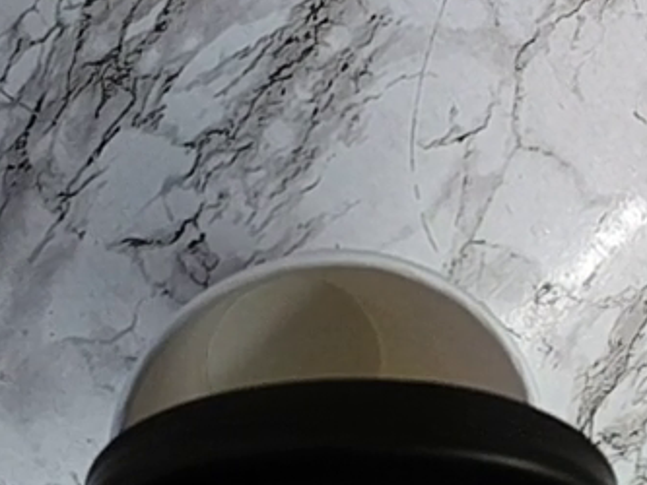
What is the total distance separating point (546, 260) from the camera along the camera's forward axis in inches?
9.45

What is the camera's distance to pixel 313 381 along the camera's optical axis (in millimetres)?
70

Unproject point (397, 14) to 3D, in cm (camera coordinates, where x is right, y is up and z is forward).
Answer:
(2.7, 8.4, 23.0)

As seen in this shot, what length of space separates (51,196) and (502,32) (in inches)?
6.91

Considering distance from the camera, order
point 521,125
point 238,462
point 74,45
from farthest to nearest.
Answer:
point 521,125, point 74,45, point 238,462

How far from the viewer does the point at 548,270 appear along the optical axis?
24.0 cm

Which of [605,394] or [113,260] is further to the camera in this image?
[605,394]

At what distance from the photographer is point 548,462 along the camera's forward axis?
69 mm

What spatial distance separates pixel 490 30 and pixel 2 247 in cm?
19.5

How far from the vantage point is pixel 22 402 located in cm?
21.8

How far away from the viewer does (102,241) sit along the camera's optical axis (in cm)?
22.0

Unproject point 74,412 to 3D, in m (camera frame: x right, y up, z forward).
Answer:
(-0.090, -0.061, 0.220)

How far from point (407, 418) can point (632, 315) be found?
21.3 cm

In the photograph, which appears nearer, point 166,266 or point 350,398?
point 350,398

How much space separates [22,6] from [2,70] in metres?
0.025

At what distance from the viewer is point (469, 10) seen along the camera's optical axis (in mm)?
233

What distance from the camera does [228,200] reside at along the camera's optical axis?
22.5 cm

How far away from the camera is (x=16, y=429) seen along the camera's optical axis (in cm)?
21.8

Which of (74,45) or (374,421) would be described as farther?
(74,45)

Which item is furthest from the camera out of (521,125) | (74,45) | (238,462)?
(521,125)

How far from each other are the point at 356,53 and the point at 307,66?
0.018m

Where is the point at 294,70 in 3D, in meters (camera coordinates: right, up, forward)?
(-0.010, 0.060, 0.226)

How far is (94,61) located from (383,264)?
0.126 meters
